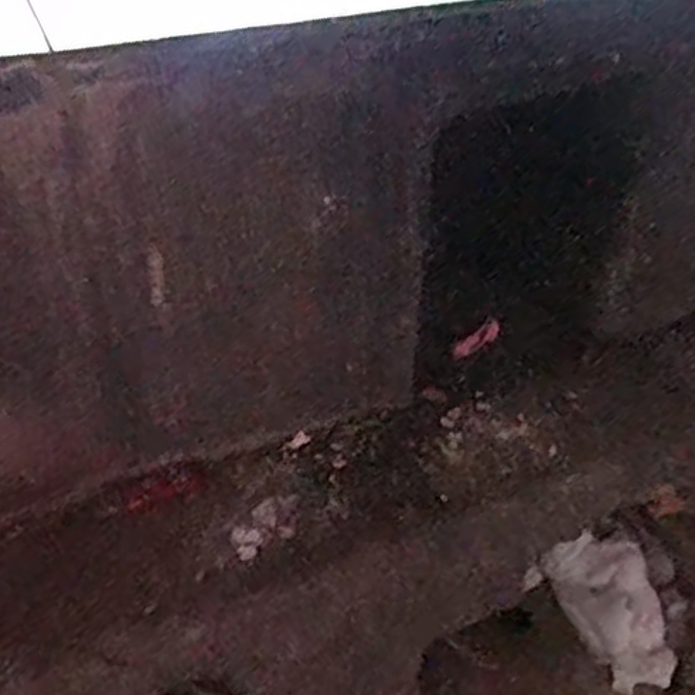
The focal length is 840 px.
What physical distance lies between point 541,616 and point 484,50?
537mm

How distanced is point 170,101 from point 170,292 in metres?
0.13

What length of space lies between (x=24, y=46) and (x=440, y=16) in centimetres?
24.5

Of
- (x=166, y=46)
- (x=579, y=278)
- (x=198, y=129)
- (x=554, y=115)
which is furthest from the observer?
(x=579, y=278)

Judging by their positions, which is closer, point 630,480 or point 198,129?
point 198,129

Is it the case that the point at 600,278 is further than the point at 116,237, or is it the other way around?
the point at 600,278

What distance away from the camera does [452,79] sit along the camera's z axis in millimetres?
570

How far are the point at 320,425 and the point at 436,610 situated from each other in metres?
0.27

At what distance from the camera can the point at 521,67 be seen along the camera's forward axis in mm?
592

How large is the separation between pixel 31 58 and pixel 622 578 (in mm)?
693

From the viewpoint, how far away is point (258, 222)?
56.1 centimetres

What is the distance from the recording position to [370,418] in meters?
0.67

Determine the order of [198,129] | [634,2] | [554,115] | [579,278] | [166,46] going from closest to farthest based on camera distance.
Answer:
[166,46]
[198,129]
[634,2]
[554,115]
[579,278]

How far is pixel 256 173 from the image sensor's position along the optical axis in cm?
53.8

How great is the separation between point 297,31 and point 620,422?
497 millimetres

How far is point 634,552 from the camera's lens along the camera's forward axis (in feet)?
2.70

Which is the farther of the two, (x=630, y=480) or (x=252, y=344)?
(x=630, y=480)

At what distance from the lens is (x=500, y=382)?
79.2 centimetres

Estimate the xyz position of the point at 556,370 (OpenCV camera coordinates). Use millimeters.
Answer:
(193, 20, 781)

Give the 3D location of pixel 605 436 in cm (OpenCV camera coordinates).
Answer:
(24.2, 8.3, 80.2)

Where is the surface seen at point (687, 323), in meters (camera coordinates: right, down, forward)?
(0.299, -0.022, 0.746)

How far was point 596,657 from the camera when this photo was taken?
82.1 cm

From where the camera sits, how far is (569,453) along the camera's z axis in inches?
31.85
